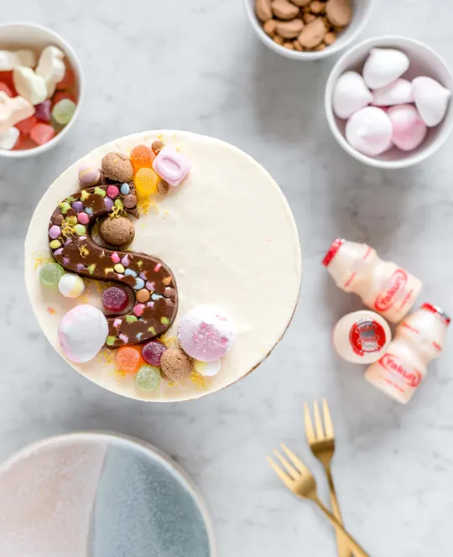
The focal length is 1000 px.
The maximum extent of the yakult bottle at (372, 278) is roughly 73mm.
The width across the round white cake at (199, 252) works out to 184mm.
The white frosted cake at (164, 264) is approximately 185mm in width.
A straight line from the white frosted cake at (164, 264) to the round white cake at (199, 252) would be 25mm long.
The distance from the camera to the white frosted cake at (164, 264) is 670mm.
The depth of the yakult bottle at (372, 278) is 733mm.
